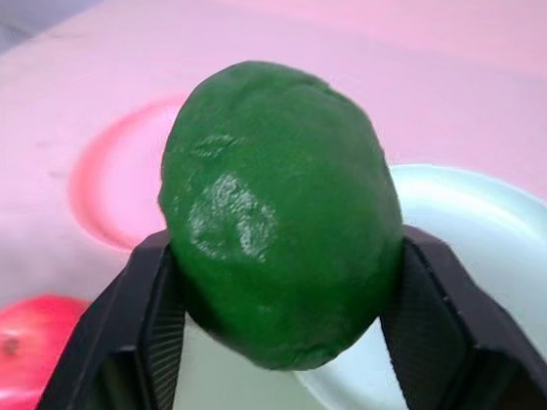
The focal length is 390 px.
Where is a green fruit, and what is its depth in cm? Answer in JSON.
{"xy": [279, 200], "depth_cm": 6.8}
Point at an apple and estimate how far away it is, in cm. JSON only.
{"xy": [6, 360], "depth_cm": 17.9}
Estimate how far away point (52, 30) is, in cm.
59.1
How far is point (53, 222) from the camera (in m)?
0.329
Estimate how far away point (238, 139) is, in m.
0.073
